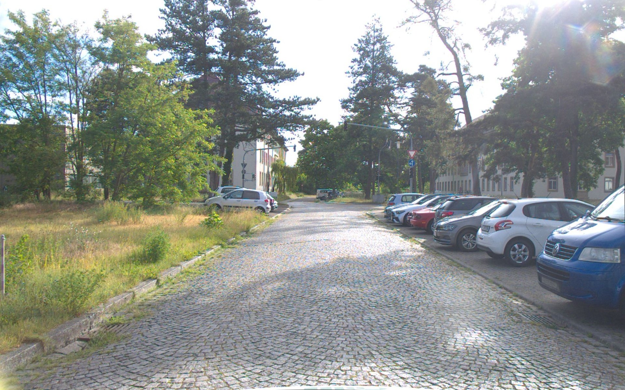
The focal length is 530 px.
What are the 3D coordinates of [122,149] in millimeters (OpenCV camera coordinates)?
(-11720, -2430, 31534)

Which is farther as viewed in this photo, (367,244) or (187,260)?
(367,244)

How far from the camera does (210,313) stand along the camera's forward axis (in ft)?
22.6

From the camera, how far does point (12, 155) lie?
998 inches

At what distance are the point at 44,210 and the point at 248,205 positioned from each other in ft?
33.8

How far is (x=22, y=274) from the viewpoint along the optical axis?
23.9 ft

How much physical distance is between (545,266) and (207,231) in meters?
9.96

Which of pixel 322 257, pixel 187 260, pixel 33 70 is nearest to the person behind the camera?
pixel 187 260

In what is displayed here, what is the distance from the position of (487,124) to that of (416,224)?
1259 centimetres

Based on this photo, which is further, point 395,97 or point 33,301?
point 395,97

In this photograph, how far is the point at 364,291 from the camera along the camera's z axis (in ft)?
26.7

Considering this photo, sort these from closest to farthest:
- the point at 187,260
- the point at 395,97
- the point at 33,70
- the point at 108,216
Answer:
the point at 187,260 → the point at 108,216 → the point at 33,70 → the point at 395,97

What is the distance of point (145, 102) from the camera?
28.4m

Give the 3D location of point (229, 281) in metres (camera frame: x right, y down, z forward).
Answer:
(-1.52, 1.48, 9.06)

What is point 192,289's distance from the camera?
27.6 ft

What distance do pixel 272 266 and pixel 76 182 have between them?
1878 cm

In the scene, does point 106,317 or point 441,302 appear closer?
point 106,317

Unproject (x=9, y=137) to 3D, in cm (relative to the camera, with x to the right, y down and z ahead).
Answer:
(-1480, -250, 2526)

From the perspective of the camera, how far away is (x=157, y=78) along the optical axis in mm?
27278

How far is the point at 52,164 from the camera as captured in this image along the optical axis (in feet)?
86.9

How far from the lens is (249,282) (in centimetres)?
883

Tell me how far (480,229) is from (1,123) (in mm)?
25669

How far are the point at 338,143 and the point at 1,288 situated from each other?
66.8 meters
